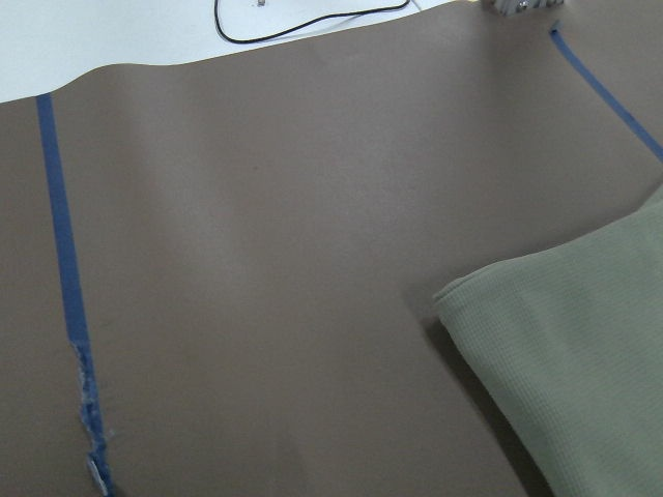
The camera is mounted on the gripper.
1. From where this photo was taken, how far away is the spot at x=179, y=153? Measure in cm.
32.2 centimeters
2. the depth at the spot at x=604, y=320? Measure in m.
0.273 meters
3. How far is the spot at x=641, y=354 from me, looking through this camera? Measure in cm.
26.4 centimeters
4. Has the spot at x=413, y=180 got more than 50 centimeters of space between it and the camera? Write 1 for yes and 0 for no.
0
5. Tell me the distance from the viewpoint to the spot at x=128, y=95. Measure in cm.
34.7 centimeters
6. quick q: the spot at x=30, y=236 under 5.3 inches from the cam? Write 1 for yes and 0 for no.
0
